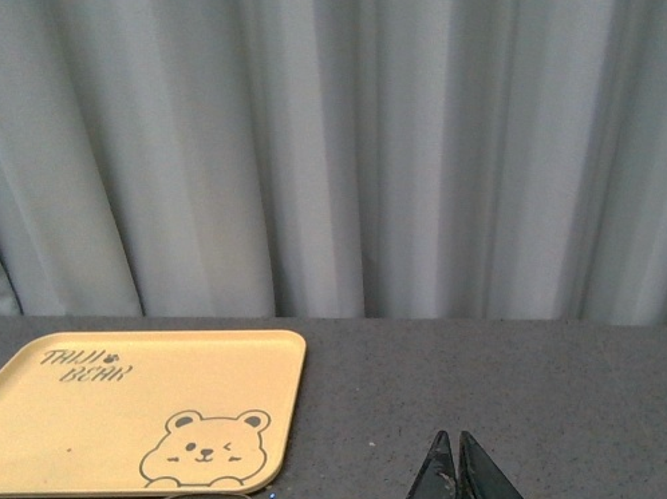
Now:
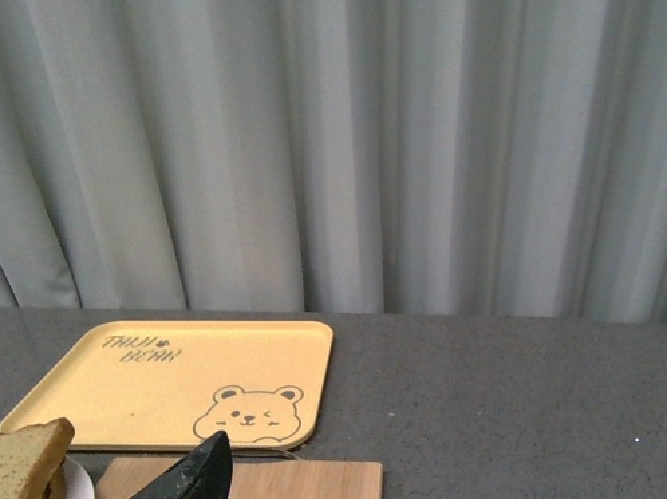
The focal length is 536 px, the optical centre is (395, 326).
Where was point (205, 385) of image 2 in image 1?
[157, 411]
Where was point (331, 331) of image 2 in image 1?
[303, 340]
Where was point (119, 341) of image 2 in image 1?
[61, 357]
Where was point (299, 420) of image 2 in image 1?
[264, 454]
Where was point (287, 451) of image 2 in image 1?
[248, 496]
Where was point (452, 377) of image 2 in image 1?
[441, 396]
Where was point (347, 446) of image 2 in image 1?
[320, 486]
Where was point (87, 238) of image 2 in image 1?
[22, 238]
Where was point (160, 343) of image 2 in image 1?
[108, 358]
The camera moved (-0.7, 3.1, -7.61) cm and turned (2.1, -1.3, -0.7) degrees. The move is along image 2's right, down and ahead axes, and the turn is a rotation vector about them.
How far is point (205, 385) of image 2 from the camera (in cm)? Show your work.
In image 1: (157, 411)
Lens distortion: small
Corrected for the turn = (157, 411) rotated by (-2.1, 1.3, 0.7) degrees = (169, 427)
Parallax in y = 427 - 385 = 42 px
Pixels from centre = 427 - 326 = 101 px
Depth = (focal length × move down - pixels from centre × move ahead) / parallax = (536 × 3.1 - 101 × (-7.61)) / 42 = (1661.6 - (-768.61)) / 42 = 2430.21 / 42 = 57.9 cm
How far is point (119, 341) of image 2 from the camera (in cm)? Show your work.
In image 1: (61, 357)
Lens distortion: small
Corrected for the turn = (61, 357) rotated by (-2.1, 1.3, 0.7) degrees = (76, 372)
Parallax in x = 76 - 119 = -43 px
Pixels from centre = 76 - 395 = -319 px
Depth = (focal length × move right - pixels from centre × move ahead) / parallax = (536 × (-0.7) - (-319) × (-7.61)) / (-43) = (-375.2 - 2427.59) / (-43) = -2802.79 / (-43) = 65.2 cm
